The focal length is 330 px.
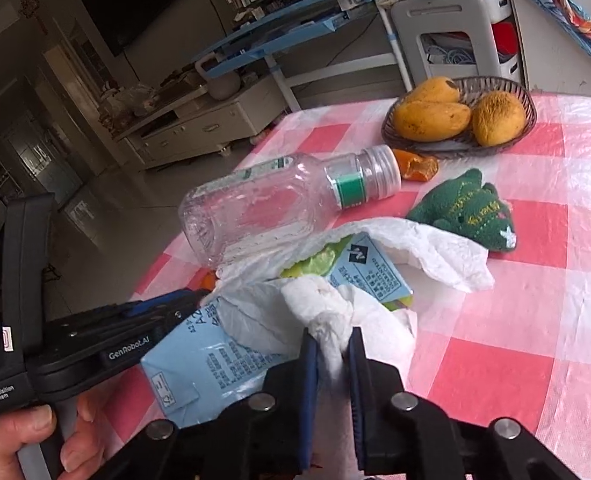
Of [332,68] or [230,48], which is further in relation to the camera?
[332,68]

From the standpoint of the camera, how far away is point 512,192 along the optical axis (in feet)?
0.627

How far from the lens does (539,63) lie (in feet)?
2.402

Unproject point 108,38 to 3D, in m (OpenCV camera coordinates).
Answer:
(-1.476, -1.547, 1.890)

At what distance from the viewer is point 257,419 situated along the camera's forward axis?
0.070 m

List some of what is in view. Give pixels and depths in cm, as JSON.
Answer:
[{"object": "crumpled white tissue", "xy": [328, 314], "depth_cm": 11.4}, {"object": "blue carton", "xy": [204, 365], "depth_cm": 13.0}]

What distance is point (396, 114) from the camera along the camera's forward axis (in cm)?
26.9

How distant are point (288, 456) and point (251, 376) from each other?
0.067 metres

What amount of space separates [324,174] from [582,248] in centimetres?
17.5

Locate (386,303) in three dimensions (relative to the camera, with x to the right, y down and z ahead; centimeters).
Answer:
(4.0, 2.8, 14.1)

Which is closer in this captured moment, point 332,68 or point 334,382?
point 334,382

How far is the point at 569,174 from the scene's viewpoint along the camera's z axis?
173 millimetres

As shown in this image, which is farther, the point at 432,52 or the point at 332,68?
the point at 332,68

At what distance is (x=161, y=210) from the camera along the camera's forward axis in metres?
1.754

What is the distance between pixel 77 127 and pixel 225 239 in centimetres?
467.0

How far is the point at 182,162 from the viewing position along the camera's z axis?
2210 mm

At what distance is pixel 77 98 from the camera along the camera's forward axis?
3039 millimetres

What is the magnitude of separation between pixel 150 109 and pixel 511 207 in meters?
2.284
